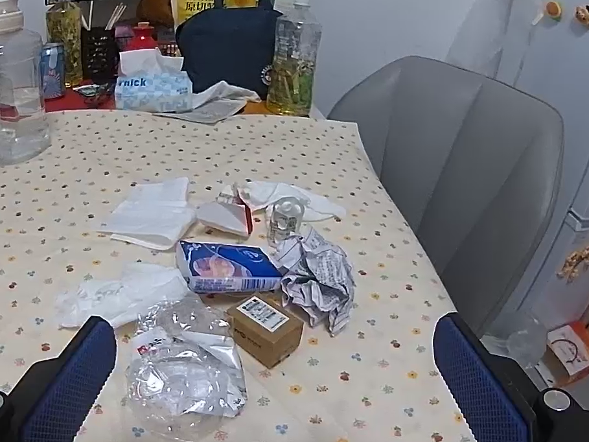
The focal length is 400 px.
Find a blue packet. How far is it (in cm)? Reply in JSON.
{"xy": [214, 267], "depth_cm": 29.3}
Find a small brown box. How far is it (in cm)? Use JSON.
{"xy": [267, 331], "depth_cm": 25.8}
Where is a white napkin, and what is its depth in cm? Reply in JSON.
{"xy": [156, 214], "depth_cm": 38.2}
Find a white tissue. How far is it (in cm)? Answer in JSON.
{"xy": [145, 284], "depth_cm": 27.0}
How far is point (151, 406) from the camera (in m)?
0.223
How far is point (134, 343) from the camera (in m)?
0.235
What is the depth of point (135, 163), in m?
0.501
